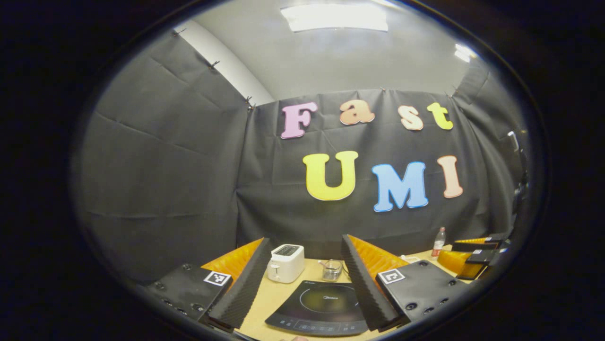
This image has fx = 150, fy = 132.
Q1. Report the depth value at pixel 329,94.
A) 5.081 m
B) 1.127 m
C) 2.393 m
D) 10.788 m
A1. B) 1.127 m

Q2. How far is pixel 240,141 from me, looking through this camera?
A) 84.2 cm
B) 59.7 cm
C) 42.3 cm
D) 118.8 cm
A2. D) 118.8 cm

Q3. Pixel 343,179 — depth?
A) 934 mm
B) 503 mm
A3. A) 934 mm

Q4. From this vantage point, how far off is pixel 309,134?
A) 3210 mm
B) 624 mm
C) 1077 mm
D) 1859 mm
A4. C) 1077 mm

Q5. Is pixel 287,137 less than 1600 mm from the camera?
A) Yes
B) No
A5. A) Yes

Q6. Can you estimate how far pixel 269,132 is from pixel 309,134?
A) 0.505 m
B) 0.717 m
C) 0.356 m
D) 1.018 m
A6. C) 0.356 m

